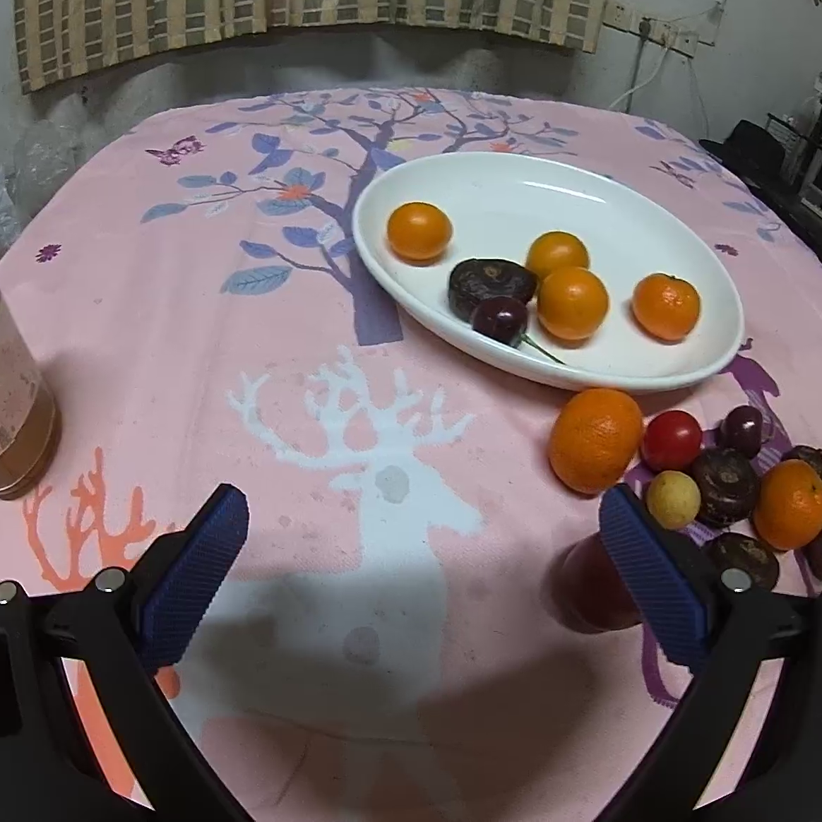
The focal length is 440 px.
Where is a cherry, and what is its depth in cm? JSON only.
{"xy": [499, 320], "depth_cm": 18.8}
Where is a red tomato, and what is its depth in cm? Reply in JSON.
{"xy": [671, 440], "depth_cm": 16.7}
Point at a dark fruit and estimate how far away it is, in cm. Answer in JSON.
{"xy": [491, 283], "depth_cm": 21.3}
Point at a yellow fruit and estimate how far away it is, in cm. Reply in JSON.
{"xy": [673, 499], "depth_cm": 15.2}
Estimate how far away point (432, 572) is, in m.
0.146
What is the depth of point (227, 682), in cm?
10.7
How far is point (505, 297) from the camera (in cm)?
19.3
